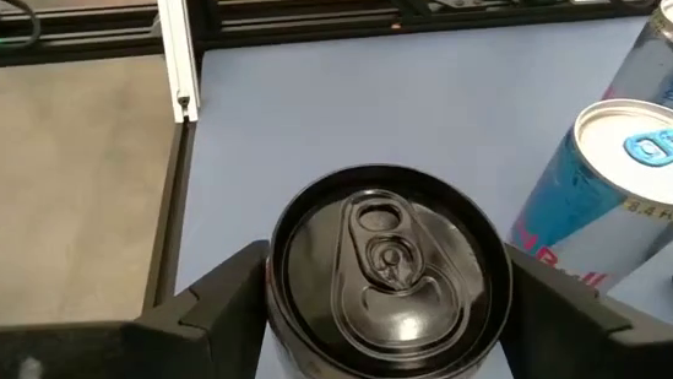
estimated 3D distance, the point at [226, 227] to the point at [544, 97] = 29.7 centimeters
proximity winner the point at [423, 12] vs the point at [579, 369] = The point at [579, 369]
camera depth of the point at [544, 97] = 35.6 centimeters
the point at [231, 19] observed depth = 43.0 centimeters
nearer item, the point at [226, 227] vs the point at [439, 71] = The point at [226, 227]
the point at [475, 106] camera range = 34.9 centimeters
